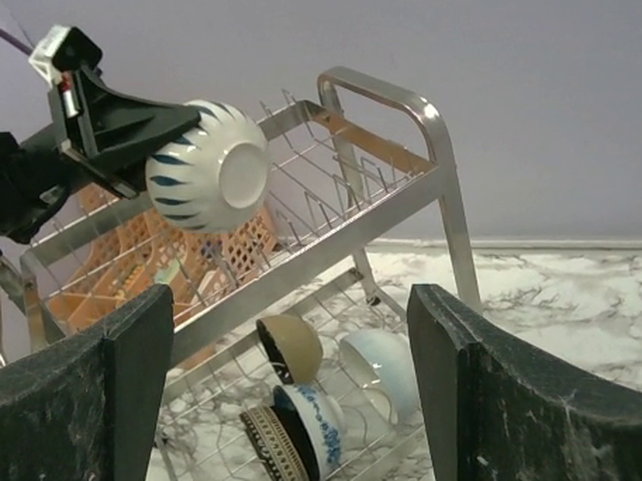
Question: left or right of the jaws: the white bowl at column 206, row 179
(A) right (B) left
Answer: (B) left

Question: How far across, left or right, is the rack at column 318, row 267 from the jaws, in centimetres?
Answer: 1.1 cm right

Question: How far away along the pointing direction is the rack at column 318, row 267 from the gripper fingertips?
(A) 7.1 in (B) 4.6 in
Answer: (A) 7.1 in

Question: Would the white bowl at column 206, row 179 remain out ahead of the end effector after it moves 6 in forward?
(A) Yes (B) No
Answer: (A) Yes

